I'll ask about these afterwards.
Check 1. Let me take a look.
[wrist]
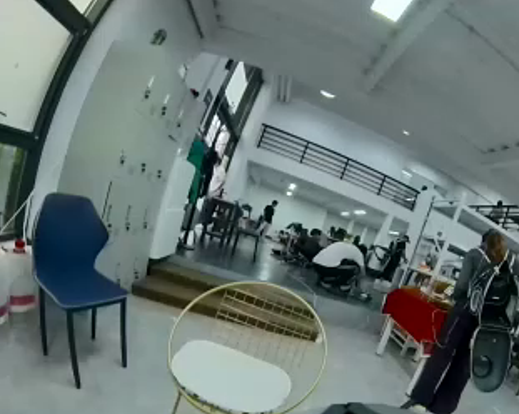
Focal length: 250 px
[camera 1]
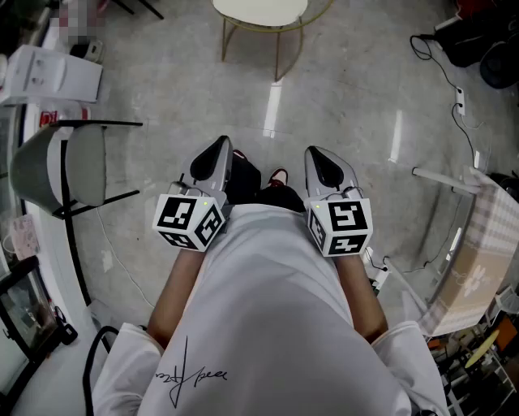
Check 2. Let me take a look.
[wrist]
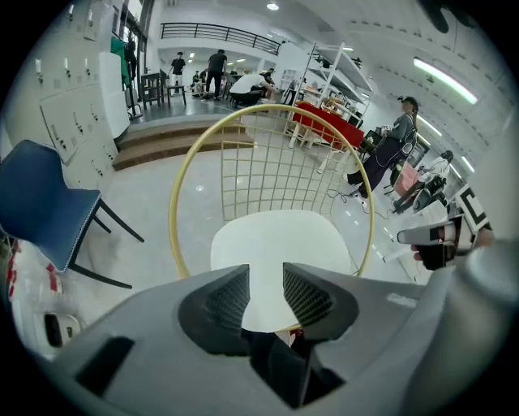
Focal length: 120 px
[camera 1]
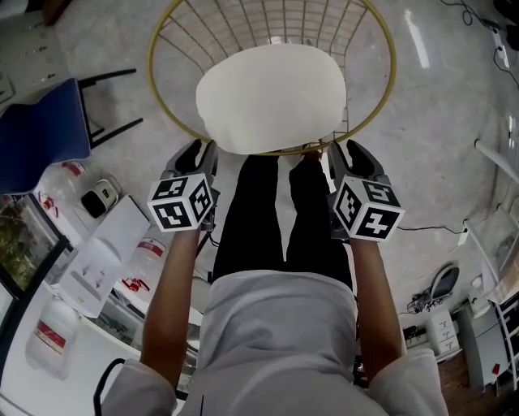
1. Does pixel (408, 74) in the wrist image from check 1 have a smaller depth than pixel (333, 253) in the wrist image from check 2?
no
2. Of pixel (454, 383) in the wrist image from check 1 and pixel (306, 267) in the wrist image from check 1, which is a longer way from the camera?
pixel (306, 267) in the wrist image from check 1
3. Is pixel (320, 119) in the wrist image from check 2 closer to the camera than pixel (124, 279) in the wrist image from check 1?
yes
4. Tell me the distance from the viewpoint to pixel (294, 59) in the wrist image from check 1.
9.3 ft
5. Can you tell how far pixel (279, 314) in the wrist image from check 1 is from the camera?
7.5 ft
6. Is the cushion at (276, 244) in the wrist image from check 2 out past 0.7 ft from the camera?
yes
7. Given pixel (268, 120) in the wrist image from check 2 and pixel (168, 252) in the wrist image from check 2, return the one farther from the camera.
pixel (268, 120) in the wrist image from check 2
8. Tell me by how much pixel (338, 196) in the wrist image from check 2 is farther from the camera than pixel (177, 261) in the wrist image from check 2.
4.0 ft
